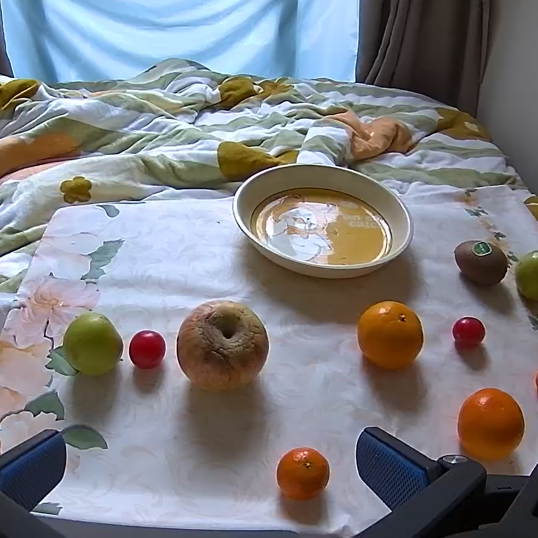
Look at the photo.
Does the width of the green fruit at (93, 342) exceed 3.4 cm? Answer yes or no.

yes

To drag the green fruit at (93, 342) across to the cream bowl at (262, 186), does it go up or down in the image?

up

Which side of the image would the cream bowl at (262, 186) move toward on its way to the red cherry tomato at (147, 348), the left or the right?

left

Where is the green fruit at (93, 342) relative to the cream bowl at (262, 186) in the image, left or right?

left

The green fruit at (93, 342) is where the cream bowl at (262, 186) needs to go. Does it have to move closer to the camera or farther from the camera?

closer

